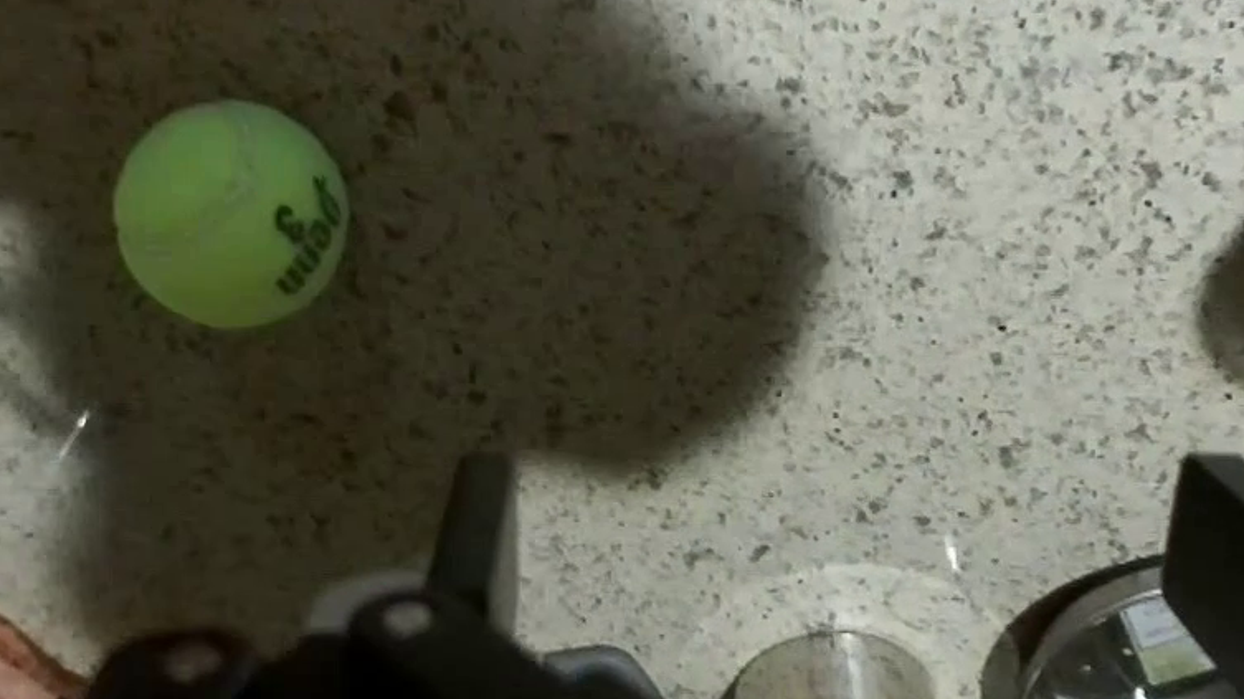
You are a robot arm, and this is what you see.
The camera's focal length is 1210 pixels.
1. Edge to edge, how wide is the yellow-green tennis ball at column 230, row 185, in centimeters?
6.5 cm.
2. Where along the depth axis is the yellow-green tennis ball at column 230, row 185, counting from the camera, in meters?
0.335 m.
